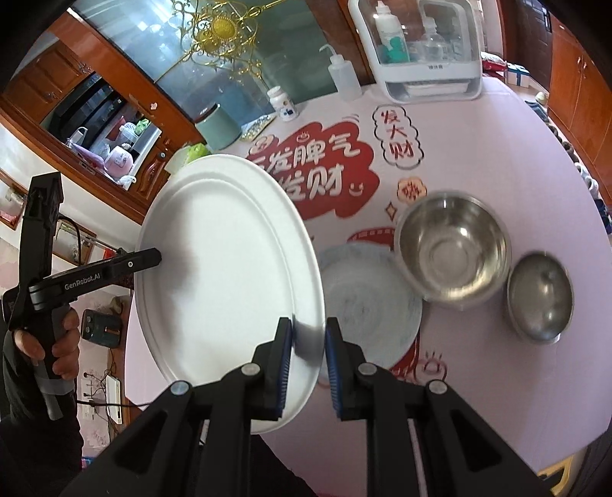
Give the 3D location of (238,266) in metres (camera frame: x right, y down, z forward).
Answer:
(-0.048, 0.002, 0.158)

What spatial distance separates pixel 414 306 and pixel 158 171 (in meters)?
1.755

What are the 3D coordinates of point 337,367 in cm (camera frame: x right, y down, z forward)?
(1.1, 3.9, 8.1)

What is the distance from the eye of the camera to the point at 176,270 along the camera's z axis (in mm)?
197

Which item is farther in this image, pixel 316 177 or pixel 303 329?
pixel 316 177

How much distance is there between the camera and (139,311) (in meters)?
0.201

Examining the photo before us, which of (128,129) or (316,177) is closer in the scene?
(316,177)

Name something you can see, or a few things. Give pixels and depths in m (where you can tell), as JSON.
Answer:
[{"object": "large steel bowl", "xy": [453, 249], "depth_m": 0.271}, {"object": "pale marbled plate", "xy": [375, 306], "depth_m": 0.283}, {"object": "small steel bowl", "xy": [541, 298]}]

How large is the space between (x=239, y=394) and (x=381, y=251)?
26.0cm

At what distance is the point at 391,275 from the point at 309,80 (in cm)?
60.5

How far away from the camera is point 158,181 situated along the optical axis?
133.3 cm

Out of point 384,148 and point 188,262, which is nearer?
point 188,262

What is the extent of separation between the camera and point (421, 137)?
357mm

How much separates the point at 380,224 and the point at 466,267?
140 millimetres

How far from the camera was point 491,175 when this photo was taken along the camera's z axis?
275mm

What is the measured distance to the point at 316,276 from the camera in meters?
0.113

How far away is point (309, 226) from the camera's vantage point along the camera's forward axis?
1.249ft

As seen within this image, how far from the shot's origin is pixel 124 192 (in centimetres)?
104.4
